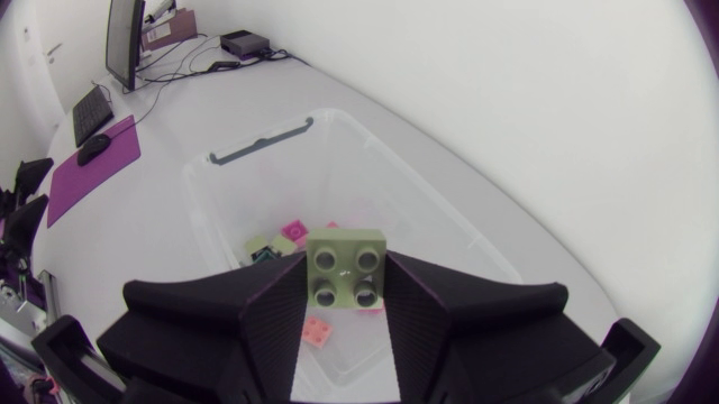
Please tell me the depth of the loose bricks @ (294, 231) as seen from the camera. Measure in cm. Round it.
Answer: 35 cm.
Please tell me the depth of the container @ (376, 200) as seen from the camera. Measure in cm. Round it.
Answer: 28 cm.
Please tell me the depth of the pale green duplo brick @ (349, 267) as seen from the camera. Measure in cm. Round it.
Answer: 10 cm.
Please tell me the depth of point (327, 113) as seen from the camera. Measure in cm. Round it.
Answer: 28 cm.
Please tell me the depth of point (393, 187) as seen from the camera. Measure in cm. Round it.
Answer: 25 cm.
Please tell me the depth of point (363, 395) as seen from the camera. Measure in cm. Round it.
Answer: 23 cm.
